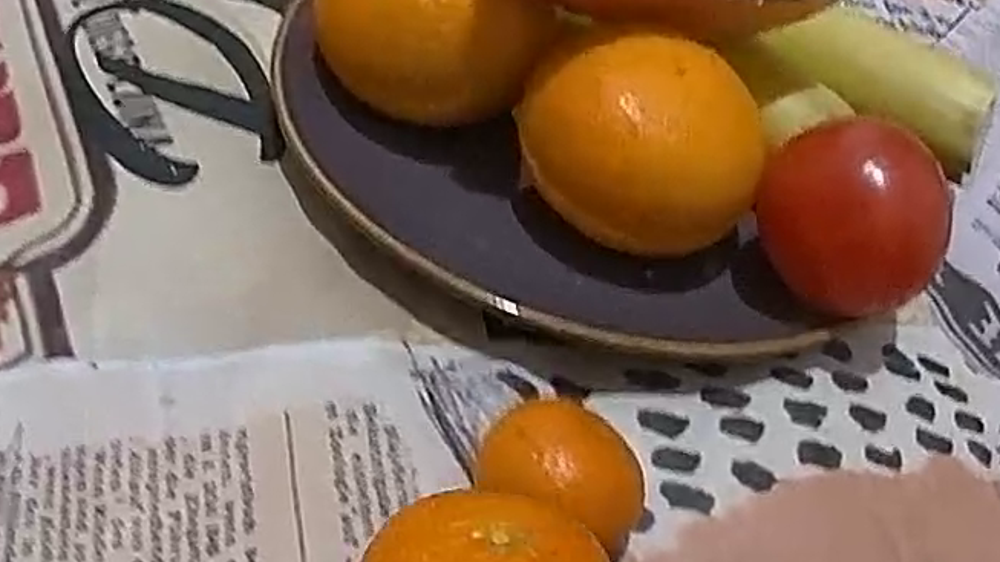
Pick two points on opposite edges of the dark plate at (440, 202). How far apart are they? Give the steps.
Physical span ≈ 14.4 cm
Edges: (275, 98), (795, 350)
Apparent span = sqrt((795 - 275)^2 + (350 - 98)^2) = 578 px
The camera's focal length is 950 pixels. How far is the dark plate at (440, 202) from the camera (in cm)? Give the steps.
Depth = focal length * physical span / apparent span = 950 * 14.4 / 578 = 23.7 cm
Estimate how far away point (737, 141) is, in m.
0.21
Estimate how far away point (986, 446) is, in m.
0.23
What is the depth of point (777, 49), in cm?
25.7
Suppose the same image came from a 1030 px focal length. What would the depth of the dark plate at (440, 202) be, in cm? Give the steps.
Depth = focal length * physical span / apparent span = 1030 * 14.4 / 578 = 25.7 cm
